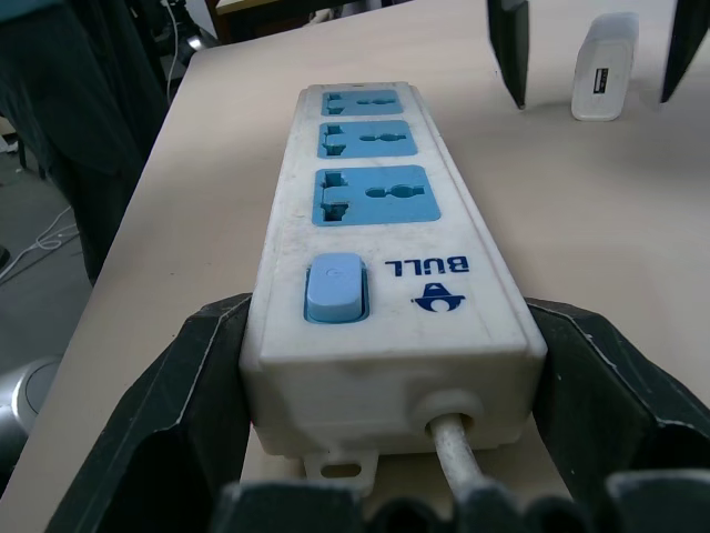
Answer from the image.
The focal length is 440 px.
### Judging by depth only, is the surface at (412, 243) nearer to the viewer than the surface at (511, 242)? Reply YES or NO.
YES.

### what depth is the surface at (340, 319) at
7.8cm.

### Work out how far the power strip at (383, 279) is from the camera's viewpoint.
8.7cm.

